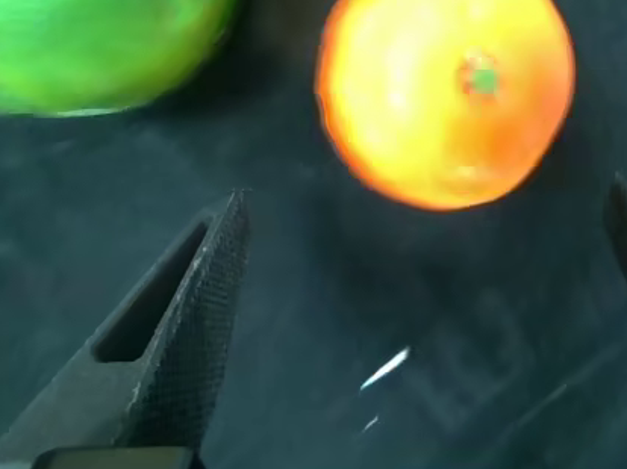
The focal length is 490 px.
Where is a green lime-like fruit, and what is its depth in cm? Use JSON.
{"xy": [61, 31], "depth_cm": 9.8}
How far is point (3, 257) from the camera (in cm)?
14.9
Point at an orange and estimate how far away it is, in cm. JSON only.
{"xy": [446, 76], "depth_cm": 12.3}
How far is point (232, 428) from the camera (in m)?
0.178
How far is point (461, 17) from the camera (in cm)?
12.2
